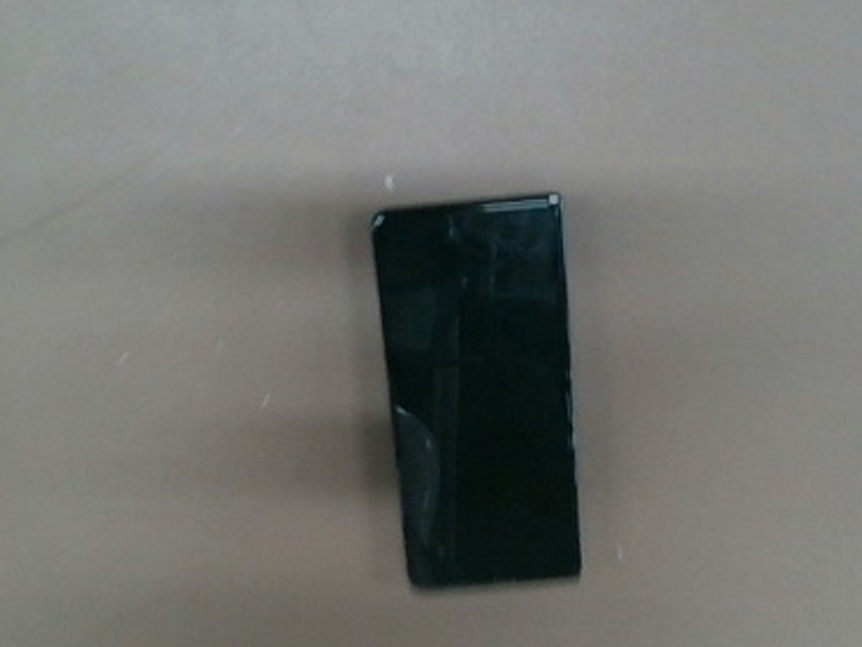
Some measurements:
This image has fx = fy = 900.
1. What's the grasp width for the black phone seen at [471, 274], in cm? Just the number.
6.8
2. Give an estimate of the overall length of the black phone seen at [471, 274]. (Unit: cm) Just the number.
15.0
3. Find the depth of the black phone seen at [471, 274]. (Unit: cm) Just the number.
32.9
